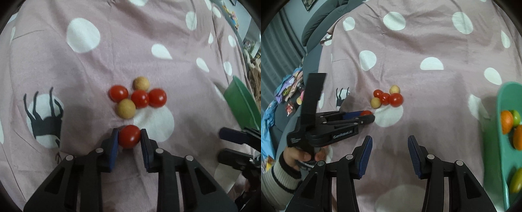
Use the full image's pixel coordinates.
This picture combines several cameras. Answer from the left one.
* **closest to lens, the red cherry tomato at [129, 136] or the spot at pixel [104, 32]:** The red cherry tomato at [129, 136].
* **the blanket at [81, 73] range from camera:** 5.0 inches.
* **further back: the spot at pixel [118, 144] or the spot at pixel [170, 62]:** The spot at pixel [170, 62].
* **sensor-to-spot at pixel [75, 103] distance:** 4.4 inches.
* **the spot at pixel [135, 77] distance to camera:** 7.1 inches.
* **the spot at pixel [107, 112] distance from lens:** 5.5 inches.
